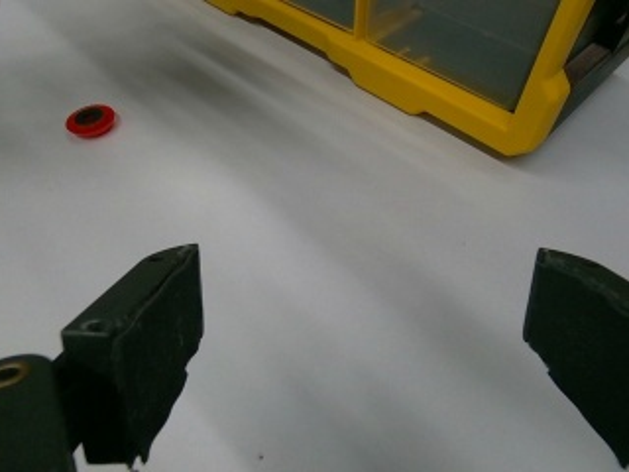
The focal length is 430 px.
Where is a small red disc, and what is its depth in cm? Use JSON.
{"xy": [91, 120], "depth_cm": 26.8}
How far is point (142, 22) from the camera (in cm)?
35.6
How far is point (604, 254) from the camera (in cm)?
21.0
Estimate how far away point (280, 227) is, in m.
0.220
